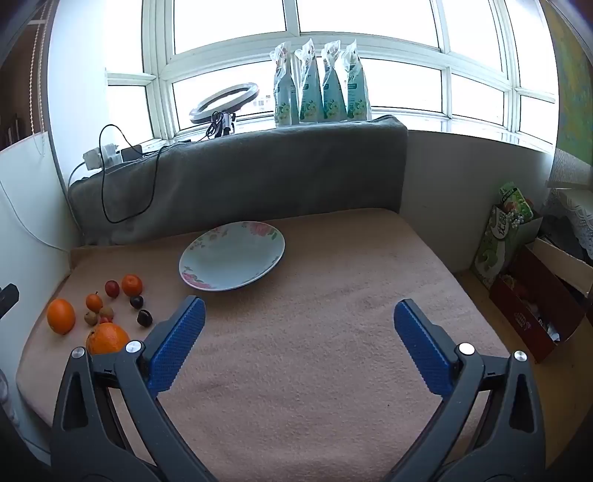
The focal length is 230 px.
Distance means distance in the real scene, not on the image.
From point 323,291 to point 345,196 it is 21.7 cm.
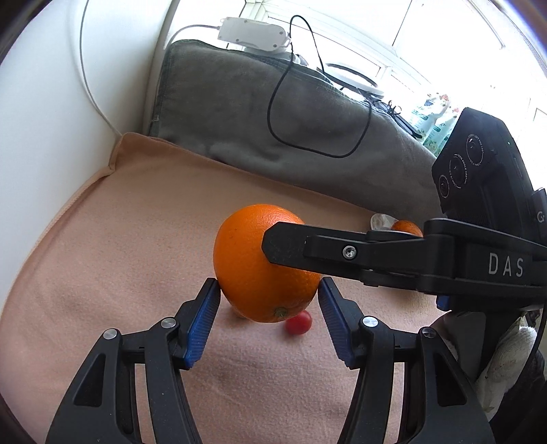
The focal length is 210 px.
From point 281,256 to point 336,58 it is 115.4 cm.
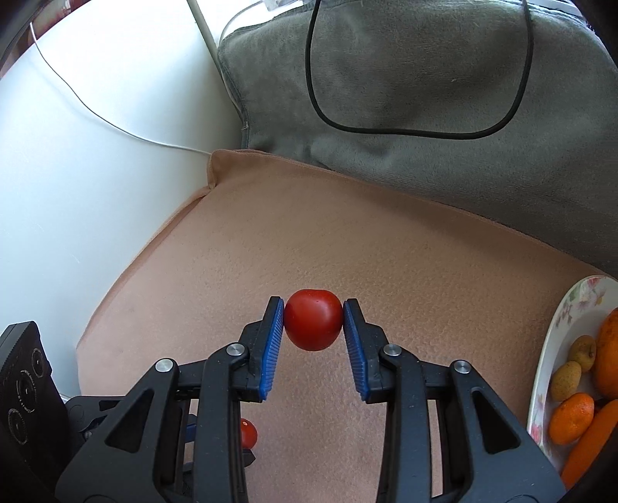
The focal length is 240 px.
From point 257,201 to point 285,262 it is 10.5 cm.
